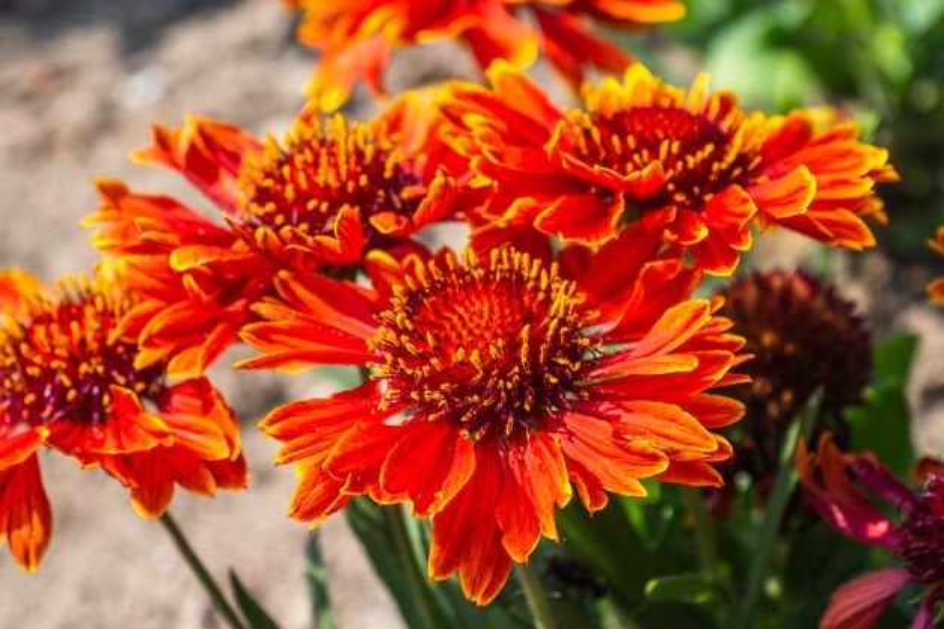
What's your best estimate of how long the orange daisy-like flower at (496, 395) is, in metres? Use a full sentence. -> From one end to the other, the orange daisy-like flower at (496, 395) is roughly 0.069 meters.
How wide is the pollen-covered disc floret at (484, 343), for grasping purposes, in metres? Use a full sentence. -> To fit around the pollen-covered disc floret at (484, 343), the fingers should spread 0.033 meters.
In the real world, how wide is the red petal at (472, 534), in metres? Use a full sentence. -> For the red petal at (472, 534), the width is 0.009 meters.
